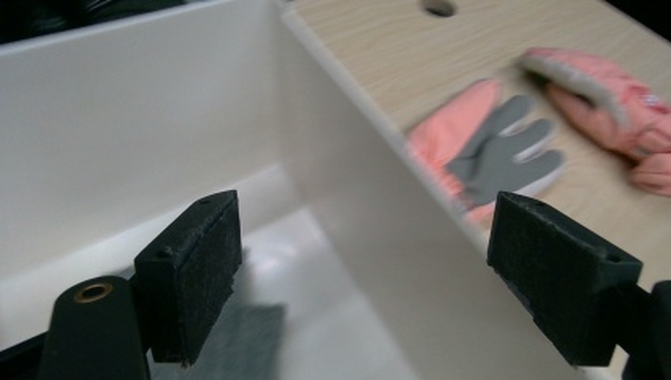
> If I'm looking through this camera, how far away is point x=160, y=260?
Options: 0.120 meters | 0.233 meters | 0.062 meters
0.062 meters
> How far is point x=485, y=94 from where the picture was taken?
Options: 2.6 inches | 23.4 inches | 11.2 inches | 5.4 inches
11.2 inches
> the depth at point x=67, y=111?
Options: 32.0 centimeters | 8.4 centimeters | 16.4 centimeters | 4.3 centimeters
16.4 centimeters
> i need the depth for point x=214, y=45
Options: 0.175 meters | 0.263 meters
0.175 meters
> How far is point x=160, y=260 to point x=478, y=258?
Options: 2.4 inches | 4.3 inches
4.3 inches
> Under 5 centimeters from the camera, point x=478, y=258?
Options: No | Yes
No
